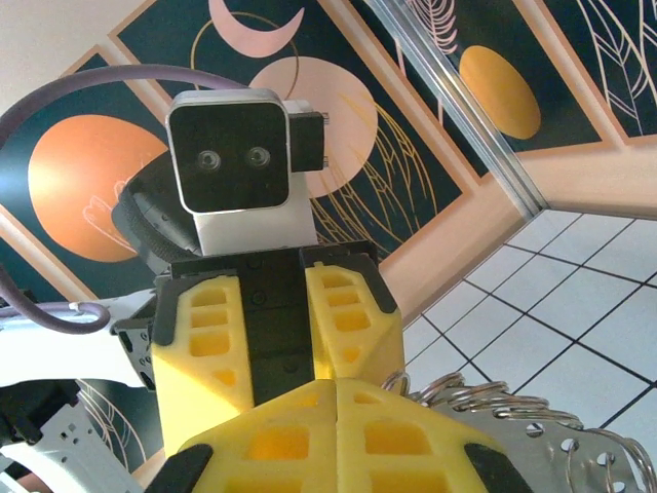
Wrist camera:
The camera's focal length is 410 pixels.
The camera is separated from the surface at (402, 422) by 2.8 inches.
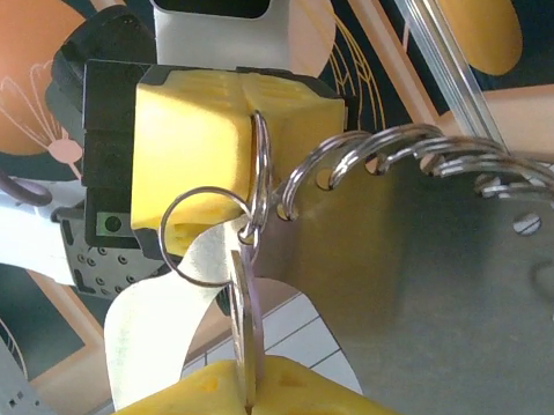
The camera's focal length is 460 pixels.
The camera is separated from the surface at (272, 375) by 3.2 inches.
